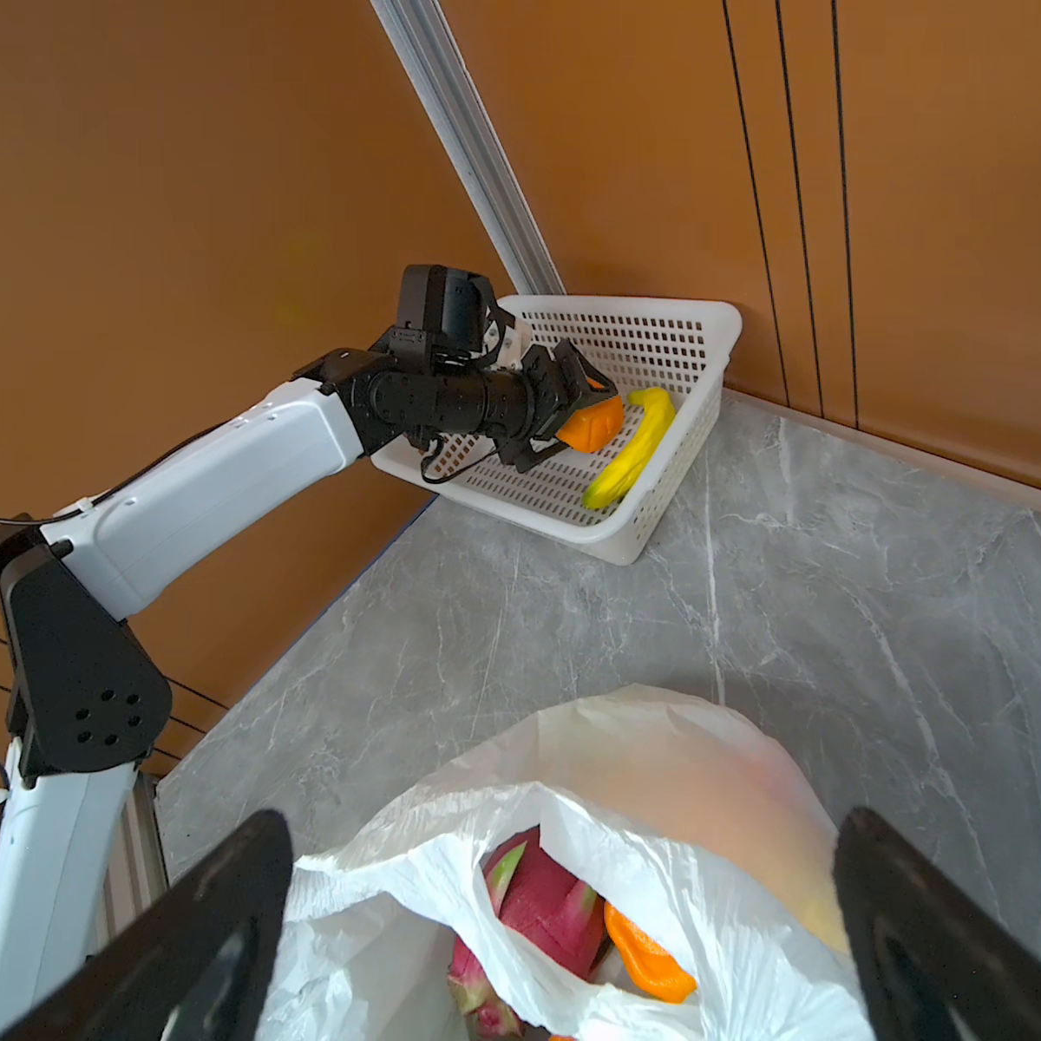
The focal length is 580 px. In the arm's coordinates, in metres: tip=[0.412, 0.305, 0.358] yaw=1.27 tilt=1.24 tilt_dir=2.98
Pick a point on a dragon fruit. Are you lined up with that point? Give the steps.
Dragon fruit: pixel (548, 905)
Going straight down, the gripper lands at: (707, 943)
Gap right in the image ≈ -0.119 m
Gap up in the image ≈ 0.043 m
Image right, in the arm's axes = (cos(yaw), sin(yaw)) = (cos(1.27), sin(1.27)) = (0.296, 0.955)
Image up, in the arm's axes = (-sin(yaw), cos(yaw)) = (-0.955, 0.296)
Move = gap right × image right + gap up × image up = -0.119 × (0.296, 0.955) + 0.043 × (-0.955, 0.296) = (-0.076, -0.101) m
New position = tip + move = (0.412, 0.305) + (-0.076, -0.101) = (0.336, 0.204) m
Length of the move = √((-0.076)² + (-0.101)²) = 0.126 m
Lined up (within 0.02 m)? 0.126 ≥ 0.02, so no
